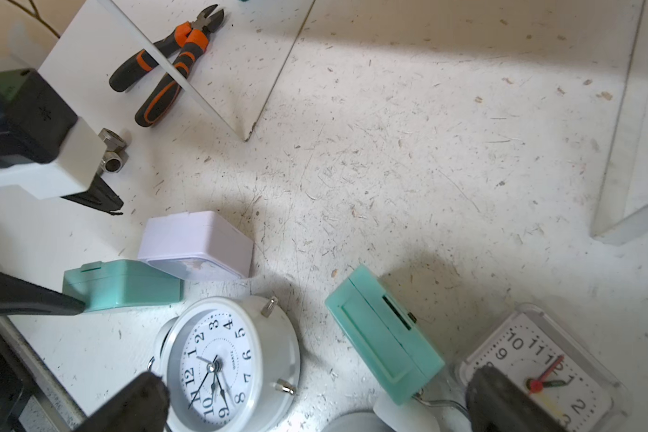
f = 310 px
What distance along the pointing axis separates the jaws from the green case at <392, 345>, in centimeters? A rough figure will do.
Only counting the approach direction, the green case at <392, 345> is forward of the fingertip plane by 5 centimeters.
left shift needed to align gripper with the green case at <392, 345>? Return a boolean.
False
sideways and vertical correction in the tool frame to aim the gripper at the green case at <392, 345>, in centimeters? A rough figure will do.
To center the green case at <392, 345> on the tool axis, the gripper moves 4 centimeters right and 4 centimeters down.
